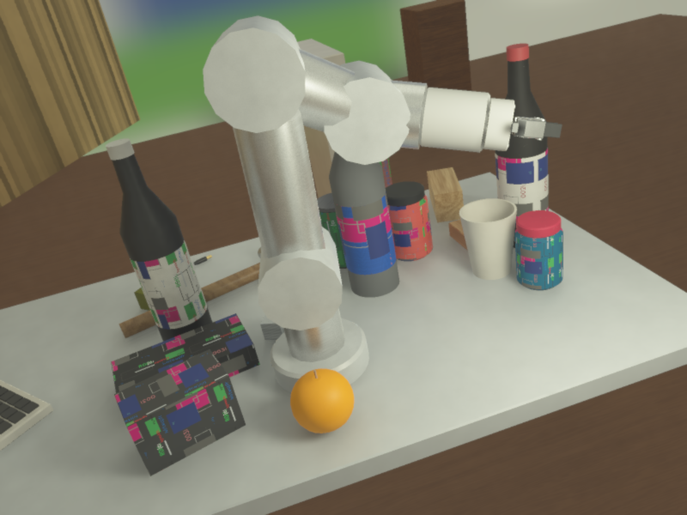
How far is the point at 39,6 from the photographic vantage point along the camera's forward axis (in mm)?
4657

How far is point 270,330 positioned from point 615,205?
223.2cm

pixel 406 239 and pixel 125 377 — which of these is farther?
pixel 406 239

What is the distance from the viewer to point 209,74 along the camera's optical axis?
0.536 m

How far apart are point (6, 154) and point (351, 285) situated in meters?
4.230

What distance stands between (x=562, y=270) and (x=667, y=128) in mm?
2974

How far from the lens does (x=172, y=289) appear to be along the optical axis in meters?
0.802

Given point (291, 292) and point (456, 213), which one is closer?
point (291, 292)

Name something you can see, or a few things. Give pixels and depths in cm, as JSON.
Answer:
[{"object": "cup", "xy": [489, 236], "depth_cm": 82.2}, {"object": "block", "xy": [445, 194], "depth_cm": 103.3}]

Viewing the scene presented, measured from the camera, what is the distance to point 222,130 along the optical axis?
495.3 centimetres

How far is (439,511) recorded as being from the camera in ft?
4.680

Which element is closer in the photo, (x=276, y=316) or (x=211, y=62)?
(x=211, y=62)

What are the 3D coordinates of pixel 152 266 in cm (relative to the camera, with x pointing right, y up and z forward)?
(-25.3, -1.2, 78.1)

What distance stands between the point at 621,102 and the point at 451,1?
4.223 feet

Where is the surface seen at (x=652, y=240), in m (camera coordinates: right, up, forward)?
(1.206, 0.065, 2.305)

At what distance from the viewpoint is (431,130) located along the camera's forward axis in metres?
0.640

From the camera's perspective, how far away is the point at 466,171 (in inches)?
127.96

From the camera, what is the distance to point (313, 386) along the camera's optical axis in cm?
63.2
